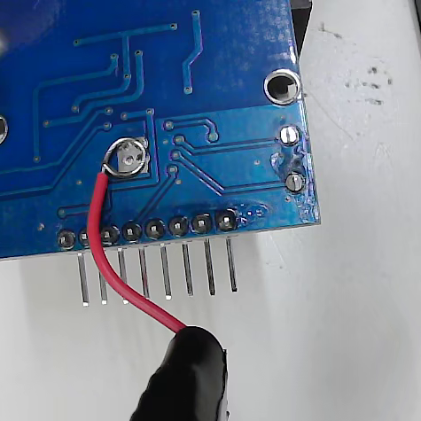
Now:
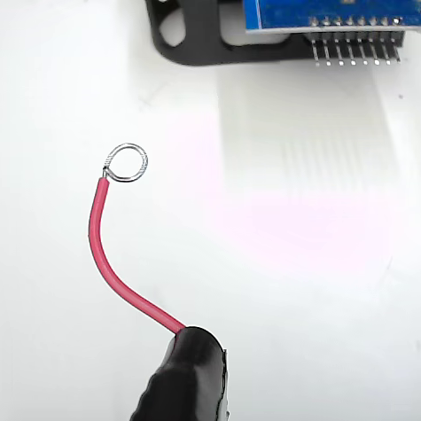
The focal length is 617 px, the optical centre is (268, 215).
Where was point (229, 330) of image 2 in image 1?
out of view
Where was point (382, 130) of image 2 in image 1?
[249, 250]
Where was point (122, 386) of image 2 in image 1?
out of view
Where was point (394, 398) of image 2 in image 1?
out of view
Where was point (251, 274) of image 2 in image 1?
out of view
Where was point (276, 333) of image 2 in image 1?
out of view
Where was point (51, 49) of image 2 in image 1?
out of view
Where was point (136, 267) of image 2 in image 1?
out of view
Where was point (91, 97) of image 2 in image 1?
out of view
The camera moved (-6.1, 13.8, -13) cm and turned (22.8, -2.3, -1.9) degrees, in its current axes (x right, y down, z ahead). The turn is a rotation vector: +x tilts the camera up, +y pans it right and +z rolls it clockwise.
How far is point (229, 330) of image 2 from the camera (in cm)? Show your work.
Same point in image 1: out of view, so can't triangulate
Depth by eye ≈ 26.9 cm
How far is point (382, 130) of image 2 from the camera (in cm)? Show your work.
Same point in image 1: (249, 250)
Lens distortion: small
Without the rotation = (249, 250) rotated by (-22.8, 2.3, 1.9) degrees = (268, 516)
Disparity in y = 516 − 130 = 386 px
Pixels from centre = 516 − 215 = 301 px
Depth = (focal length × move down − pixels from centre × move ahead) / disparity = (617 × 13.8 − 301 × (-13)) / 386 = (8514.6 − (-3913)) / 386 = 12427.6 / 386 = 32.2 cm
